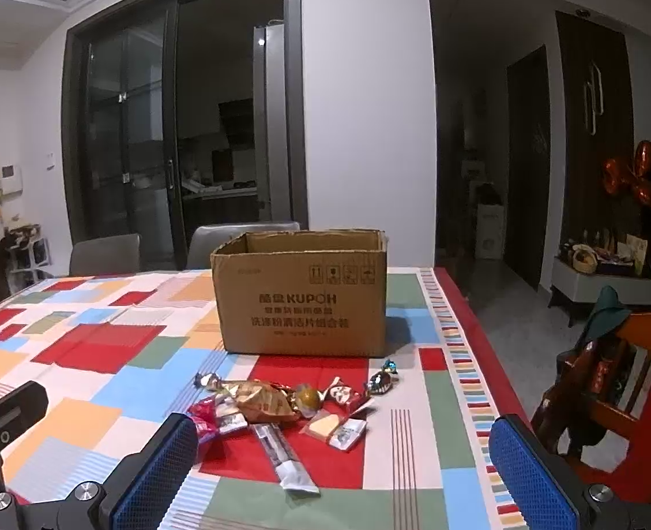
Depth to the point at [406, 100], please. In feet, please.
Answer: approx. 4.8 ft
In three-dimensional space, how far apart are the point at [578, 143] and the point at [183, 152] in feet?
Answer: approx. 13.2 ft
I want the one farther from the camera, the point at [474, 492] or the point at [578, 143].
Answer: the point at [578, 143]
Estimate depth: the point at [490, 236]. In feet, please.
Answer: approx. 11.4 ft
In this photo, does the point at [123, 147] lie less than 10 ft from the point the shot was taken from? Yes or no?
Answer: yes
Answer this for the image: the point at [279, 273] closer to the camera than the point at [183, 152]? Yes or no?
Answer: yes
